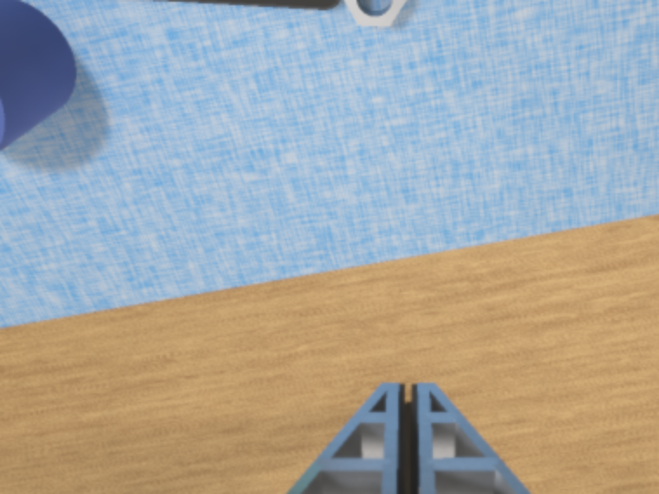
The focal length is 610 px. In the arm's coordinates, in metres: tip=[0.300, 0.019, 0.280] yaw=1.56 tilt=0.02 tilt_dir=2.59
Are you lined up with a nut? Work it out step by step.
Nut: at (367, 14)
Going straight down, the gripper lands at: (401, 29)
Offset right in the image ≈ -0.019 m
Offset up in the image ≈ 0.013 m
Image right, in the arm's axes = (cos(yaw), sin(yaw)) = (cos(1.56), sin(1.56)) = (0.011, 1.000)
Image up, in the arm's axes = (-sin(yaw), cos(yaw)) = (-1.000, 0.011)
Move = offset right × image right + offset up × image up = -0.019 × (0.011, 1.000) + 0.013 × (-1.000, 0.011) = (-0.013, -0.019) m
Target = tip + move = (0.300, 0.019) + (-0.013, -0.019) = (0.287, 0.000) m
Length of the move = √((-0.013)² + (-0.019)²) = 0.023 m
Lined up (within 0.02 m)? 0.023 ≥ 0.02, so no
